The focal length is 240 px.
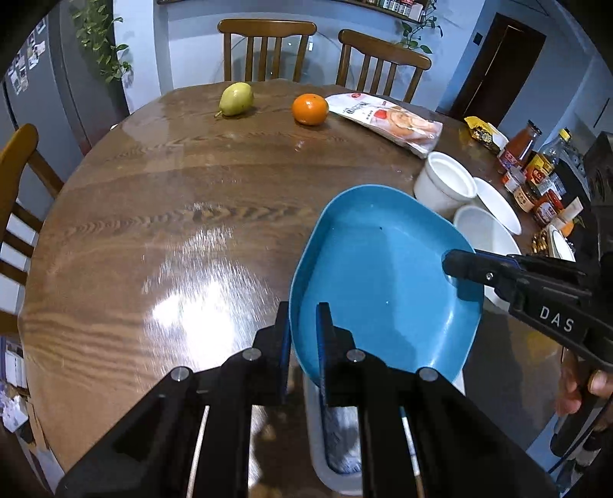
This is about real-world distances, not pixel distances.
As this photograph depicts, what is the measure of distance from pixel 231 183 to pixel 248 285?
0.440ft

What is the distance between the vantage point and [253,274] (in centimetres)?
21.7

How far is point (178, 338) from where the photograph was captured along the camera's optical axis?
0.570 ft

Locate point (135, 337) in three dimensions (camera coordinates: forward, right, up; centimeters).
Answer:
(16.3, -16.0, -8.1)

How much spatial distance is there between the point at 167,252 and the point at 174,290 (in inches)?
1.76

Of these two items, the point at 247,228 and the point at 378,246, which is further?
the point at 247,228

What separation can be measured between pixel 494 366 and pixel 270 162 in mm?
396

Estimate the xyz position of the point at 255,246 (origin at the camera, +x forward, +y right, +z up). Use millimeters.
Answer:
(232, -53, 5)

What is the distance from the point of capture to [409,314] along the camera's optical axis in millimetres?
134

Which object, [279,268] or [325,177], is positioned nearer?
[279,268]

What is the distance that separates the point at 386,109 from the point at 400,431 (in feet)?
1.53

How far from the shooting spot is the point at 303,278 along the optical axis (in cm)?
12.5

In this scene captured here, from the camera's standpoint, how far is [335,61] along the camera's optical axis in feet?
3.35

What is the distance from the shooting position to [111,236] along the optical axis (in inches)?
8.13

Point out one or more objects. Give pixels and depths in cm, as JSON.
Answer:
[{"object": "wooden table", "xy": [153, 215], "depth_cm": 23.0}, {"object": "blue plate", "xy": [383, 276], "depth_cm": 14.0}]

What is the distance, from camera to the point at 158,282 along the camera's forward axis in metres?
0.20

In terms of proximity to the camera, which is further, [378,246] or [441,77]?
[441,77]

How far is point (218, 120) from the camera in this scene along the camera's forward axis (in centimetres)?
34.1
